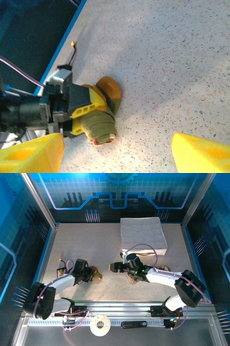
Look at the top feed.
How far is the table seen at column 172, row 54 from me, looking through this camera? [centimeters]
23.2 cm
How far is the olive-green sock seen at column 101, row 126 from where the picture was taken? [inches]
8.6 in
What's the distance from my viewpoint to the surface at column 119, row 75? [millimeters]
293 mm
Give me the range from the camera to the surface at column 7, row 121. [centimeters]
19.7 cm
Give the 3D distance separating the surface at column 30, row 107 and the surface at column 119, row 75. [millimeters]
168 mm
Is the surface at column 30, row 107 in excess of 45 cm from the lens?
no
